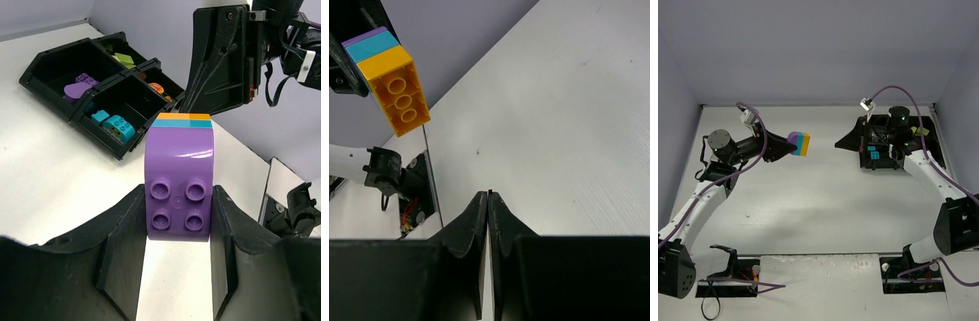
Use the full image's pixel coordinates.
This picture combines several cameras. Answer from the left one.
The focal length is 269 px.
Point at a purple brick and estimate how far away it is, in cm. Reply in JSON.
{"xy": [179, 187], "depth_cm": 12.1}
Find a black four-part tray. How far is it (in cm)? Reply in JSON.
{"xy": [59, 60], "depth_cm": 54.0}
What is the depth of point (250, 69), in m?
0.282
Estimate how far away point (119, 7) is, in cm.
78.4
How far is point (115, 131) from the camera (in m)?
0.530
